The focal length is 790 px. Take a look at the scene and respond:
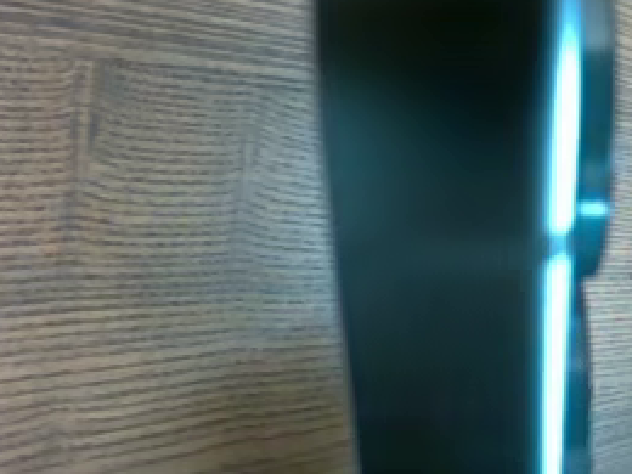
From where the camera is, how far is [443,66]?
0.044 meters

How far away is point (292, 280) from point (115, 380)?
0.151ft

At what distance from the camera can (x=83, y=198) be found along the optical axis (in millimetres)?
172

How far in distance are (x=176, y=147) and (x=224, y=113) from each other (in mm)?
14

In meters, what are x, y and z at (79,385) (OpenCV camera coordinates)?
(-0.047, 0.031, 0.179)

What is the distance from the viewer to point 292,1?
189 mm

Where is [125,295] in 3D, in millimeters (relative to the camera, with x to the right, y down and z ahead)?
(-39, 12, 180)

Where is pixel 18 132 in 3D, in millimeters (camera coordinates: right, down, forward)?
(-54, -20, 163)

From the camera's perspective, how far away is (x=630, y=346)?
0.293 metres

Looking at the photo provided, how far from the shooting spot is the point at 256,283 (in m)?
0.197

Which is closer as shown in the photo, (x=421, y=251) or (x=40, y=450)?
(x=421, y=251)

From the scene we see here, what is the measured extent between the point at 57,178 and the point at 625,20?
0.624 feet

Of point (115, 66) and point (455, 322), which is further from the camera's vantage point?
point (115, 66)

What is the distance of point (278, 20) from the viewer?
0.616ft

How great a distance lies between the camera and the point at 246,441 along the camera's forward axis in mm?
203

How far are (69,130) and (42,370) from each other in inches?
1.91

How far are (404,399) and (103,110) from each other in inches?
5.18

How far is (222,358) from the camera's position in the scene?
0.196 metres

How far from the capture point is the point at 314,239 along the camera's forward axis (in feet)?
0.669

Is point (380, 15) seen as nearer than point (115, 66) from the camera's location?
Yes

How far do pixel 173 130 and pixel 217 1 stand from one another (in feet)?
0.097
